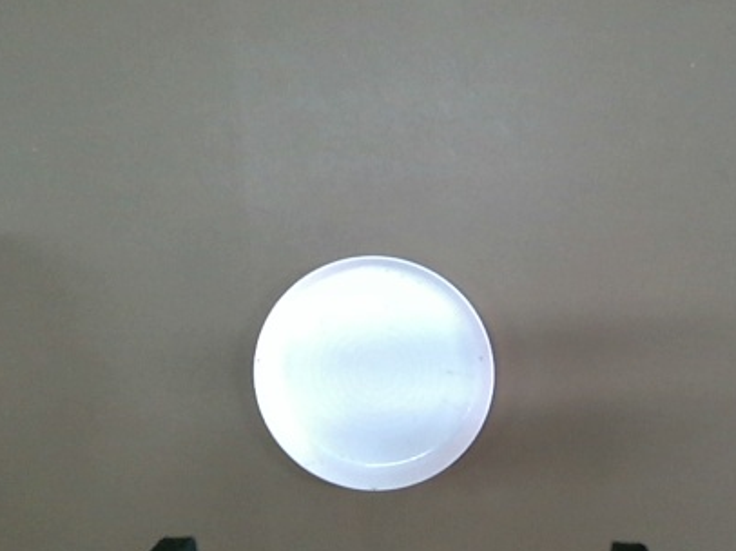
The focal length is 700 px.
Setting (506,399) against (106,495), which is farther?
(106,495)

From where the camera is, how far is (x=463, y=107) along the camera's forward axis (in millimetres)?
537

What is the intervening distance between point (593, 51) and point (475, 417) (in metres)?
0.296

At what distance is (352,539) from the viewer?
575 mm

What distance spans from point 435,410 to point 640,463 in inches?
6.85

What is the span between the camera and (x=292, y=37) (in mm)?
547

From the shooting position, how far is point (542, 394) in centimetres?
54.8

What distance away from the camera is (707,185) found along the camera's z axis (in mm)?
521

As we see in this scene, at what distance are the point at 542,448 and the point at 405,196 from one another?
0.756 feet

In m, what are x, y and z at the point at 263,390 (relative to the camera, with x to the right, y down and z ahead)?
(-0.079, 0.090, 0.556)

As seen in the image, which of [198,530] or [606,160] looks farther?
[198,530]

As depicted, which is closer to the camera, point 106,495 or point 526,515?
point 526,515

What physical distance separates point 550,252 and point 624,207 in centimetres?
6.8

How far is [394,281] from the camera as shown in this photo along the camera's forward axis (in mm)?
549

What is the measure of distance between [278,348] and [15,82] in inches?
11.11

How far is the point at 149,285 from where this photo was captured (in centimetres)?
57.5

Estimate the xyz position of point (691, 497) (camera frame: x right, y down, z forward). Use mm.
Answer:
(266, 184, 542)

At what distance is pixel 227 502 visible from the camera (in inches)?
22.96

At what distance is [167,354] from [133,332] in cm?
3.2

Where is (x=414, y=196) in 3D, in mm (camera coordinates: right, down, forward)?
(37, -60, 547)

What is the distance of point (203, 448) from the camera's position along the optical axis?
0.581 m
